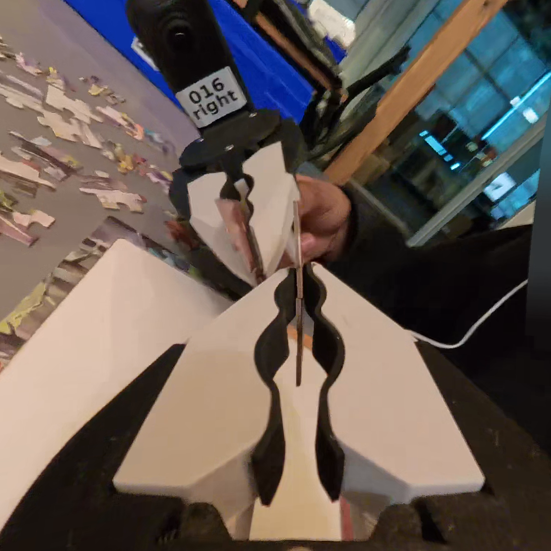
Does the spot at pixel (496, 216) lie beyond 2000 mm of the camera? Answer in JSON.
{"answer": true}
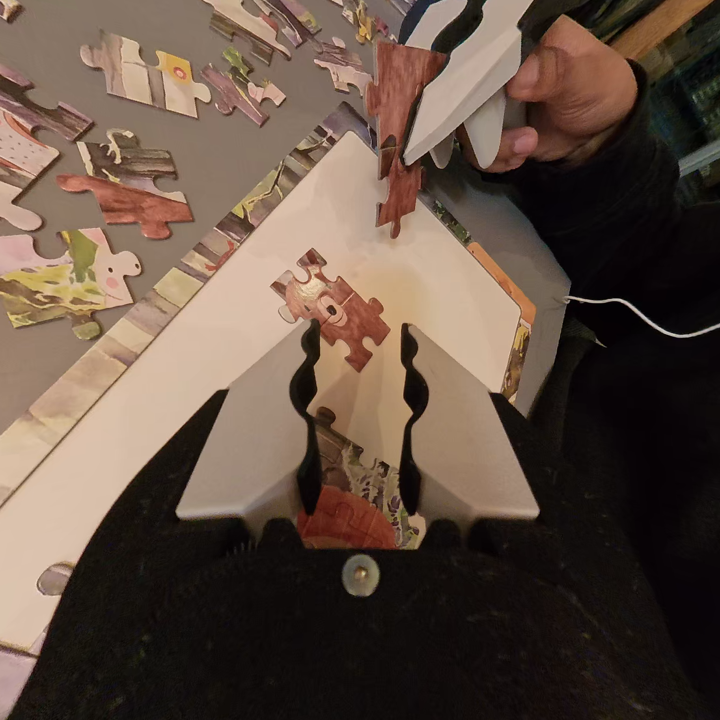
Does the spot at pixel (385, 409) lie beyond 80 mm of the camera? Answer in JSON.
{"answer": true}
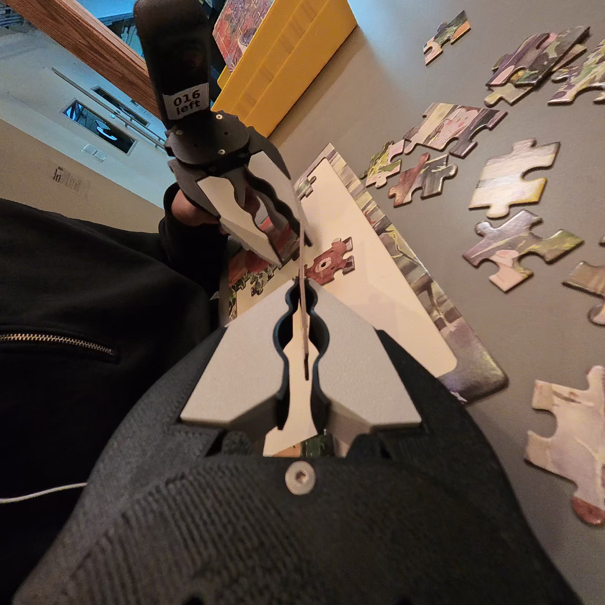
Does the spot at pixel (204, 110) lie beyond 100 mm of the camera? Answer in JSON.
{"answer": true}
